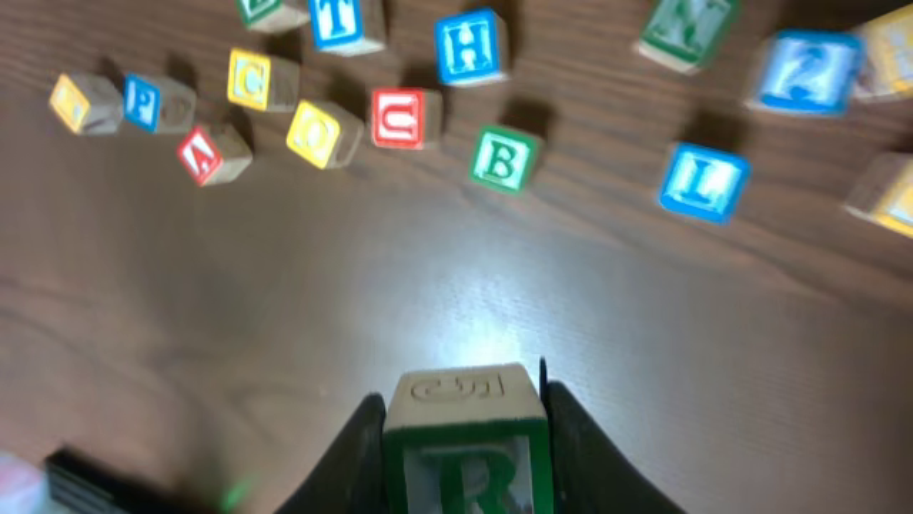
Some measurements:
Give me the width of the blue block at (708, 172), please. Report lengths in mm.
33 mm
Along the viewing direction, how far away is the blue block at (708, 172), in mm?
212 mm
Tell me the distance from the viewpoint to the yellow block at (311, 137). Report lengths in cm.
27.5 cm
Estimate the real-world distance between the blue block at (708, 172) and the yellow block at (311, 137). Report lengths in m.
0.214 m
